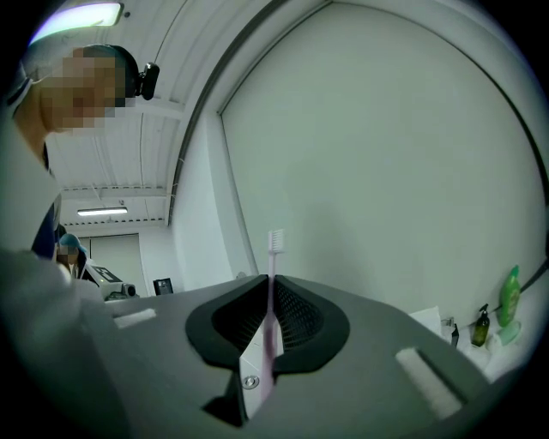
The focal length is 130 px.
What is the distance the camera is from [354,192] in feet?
1.35

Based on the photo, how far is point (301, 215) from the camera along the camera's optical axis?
55.8 centimetres

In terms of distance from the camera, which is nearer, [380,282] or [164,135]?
[380,282]

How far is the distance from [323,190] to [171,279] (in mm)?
4604

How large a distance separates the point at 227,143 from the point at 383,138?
1.10 meters

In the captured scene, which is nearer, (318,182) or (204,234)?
(318,182)

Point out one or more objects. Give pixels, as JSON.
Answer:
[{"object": "toothbrush", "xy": [272, 297]}]

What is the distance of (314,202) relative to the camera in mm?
516

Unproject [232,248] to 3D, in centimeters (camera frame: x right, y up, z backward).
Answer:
(-24.0, -19.5, -73.6)

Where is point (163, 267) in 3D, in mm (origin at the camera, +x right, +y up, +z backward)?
(-3295, -1554, -3036)

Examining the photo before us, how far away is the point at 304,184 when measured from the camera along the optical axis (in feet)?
1.78

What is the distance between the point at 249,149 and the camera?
80.1cm

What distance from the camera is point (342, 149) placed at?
1.398ft

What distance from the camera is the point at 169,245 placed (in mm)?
3390

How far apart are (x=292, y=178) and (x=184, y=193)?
1.65 m

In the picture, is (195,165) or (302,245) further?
(195,165)

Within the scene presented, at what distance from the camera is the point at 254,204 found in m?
0.77

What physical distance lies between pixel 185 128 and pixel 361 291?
84.25 inches
